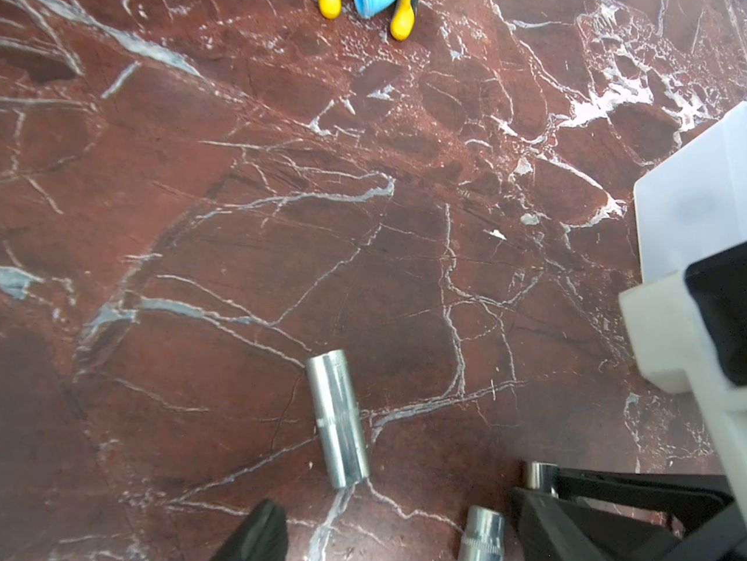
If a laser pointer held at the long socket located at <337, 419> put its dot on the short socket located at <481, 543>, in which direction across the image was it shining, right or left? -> Right.
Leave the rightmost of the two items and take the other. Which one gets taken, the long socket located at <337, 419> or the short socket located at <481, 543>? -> The long socket.
